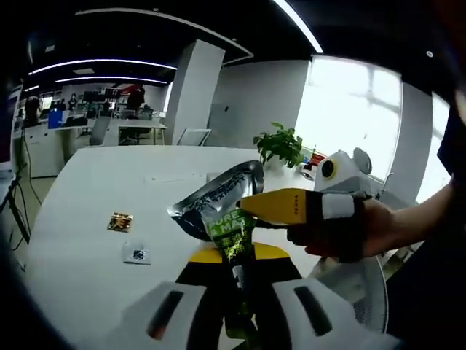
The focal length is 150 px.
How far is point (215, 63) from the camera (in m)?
2.58
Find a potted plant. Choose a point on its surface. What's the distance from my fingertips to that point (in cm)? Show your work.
Where the fingertips would meet: at (233, 233), depth ≈ 12.4 cm
Potted plant: at (282, 145), depth ≈ 100.5 cm
Ahead = object depth - fingertip depth = 100.5 - 12.4 = 88.1 cm
Right of the fingertips ≈ 31.7 cm
Down from the fingertips ≈ -24.8 cm
Distance = √(ahead² + right² + down²) = √(88.1² + 31.7² + (-24.8)²) = 96.9 cm
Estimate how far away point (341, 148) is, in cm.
197.3
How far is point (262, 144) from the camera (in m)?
1.11
